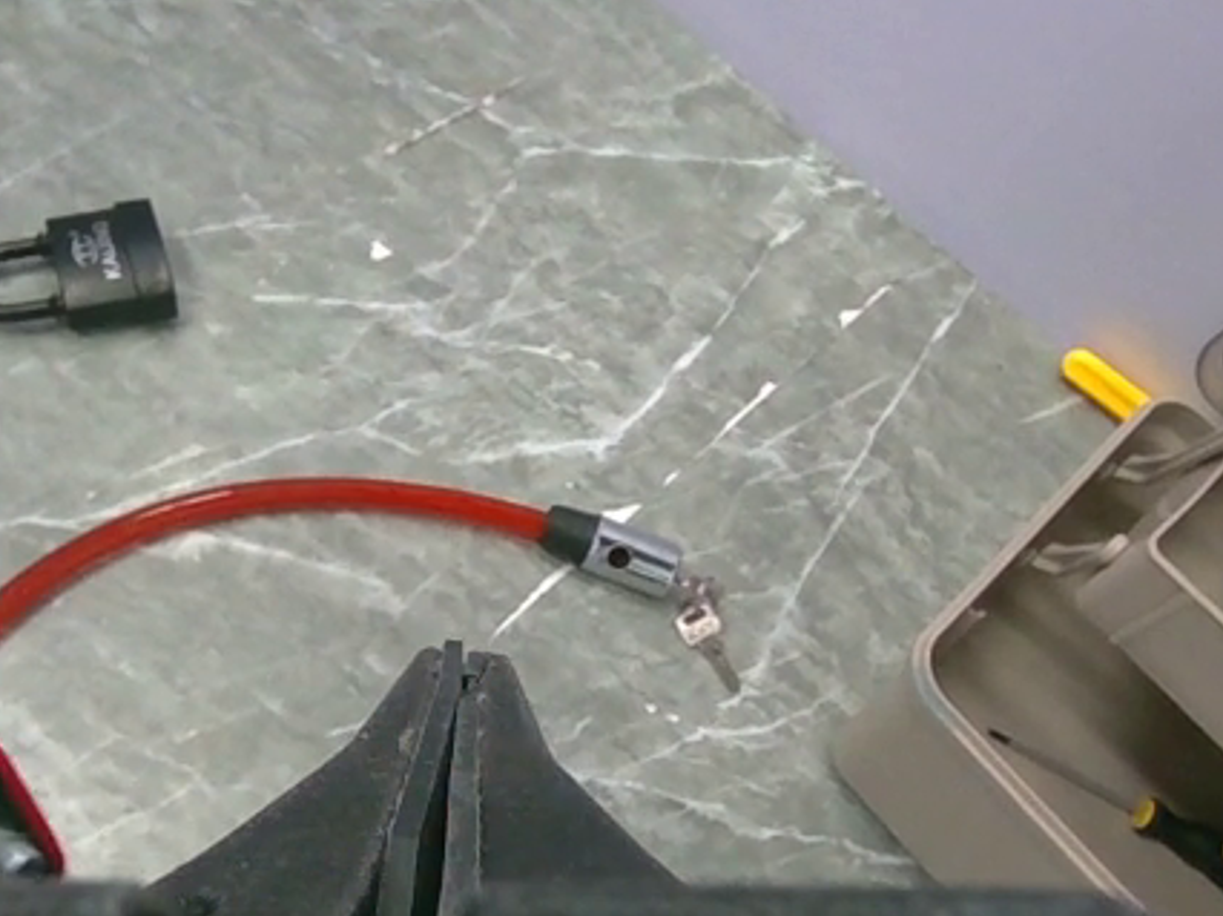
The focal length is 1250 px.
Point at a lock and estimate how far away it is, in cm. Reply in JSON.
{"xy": [101, 251], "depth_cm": 54.6}
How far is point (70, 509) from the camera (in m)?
0.52
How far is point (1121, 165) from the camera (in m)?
0.62
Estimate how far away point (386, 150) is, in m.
0.65
